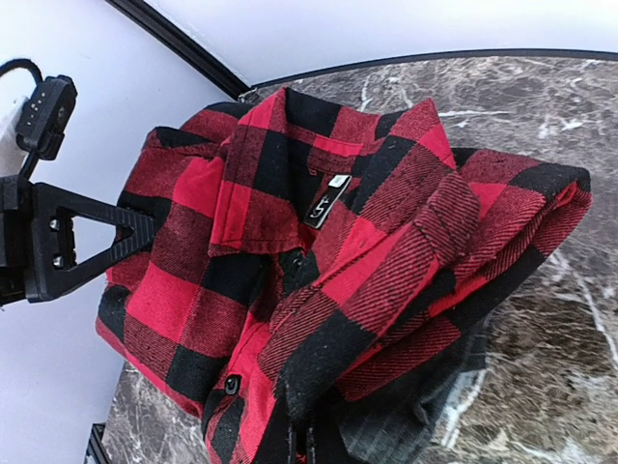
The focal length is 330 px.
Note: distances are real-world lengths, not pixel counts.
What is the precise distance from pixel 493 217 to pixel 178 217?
0.157 m

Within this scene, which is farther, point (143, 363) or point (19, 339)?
point (19, 339)

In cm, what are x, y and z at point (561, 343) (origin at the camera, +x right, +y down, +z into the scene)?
(17.4, 7.4, 16.4)

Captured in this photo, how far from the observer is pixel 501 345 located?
19.1 cm

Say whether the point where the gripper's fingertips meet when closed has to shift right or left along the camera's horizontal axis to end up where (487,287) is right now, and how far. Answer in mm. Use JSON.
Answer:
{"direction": "right", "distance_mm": 65}

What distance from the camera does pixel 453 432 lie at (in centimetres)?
18.6

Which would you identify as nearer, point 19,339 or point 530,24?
point 530,24

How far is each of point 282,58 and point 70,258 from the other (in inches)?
17.38

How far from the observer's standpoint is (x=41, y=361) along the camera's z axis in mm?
413

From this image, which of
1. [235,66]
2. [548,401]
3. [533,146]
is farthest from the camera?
[235,66]

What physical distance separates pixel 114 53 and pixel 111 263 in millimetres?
457

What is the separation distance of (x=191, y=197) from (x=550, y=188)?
0.171m

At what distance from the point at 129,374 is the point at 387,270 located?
52.3cm

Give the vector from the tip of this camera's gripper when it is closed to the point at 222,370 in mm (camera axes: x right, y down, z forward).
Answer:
(-44, 26, 80)

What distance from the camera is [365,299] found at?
0.276 feet

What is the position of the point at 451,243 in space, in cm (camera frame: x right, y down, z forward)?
(4.1, 0.3, 8.4)

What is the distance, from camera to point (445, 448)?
18.4 centimetres

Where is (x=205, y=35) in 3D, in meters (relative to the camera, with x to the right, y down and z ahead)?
(-0.162, -0.336, 0.480)

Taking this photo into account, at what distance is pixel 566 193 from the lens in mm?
89

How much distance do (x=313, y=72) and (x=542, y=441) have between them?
521 mm

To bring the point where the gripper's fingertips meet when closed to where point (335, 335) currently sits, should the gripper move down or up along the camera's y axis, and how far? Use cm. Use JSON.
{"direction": "up", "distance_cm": 2.5}

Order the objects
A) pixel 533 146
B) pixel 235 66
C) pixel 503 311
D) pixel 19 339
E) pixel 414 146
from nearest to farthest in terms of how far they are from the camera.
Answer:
pixel 414 146 < pixel 503 311 < pixel 533 146 < pixel 19 339 < pixel 235 66

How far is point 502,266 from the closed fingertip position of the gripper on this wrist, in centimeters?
7.8

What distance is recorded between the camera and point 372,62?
1.302ft

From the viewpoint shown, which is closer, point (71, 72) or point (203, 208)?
point (203, 208)

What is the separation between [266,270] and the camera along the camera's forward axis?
7.26 inches

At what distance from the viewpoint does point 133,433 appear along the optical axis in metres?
0.396
